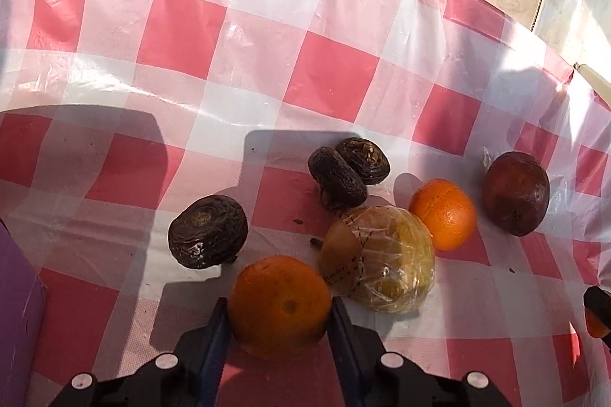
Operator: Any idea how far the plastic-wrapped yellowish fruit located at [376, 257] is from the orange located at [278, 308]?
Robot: 5.5 centimeters.
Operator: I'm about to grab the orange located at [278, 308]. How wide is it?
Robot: 3.8 centimeters.
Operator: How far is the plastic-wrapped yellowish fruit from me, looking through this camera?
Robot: 12.8 centimeters.
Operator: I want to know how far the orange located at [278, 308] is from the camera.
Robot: 9.8 centimeters.
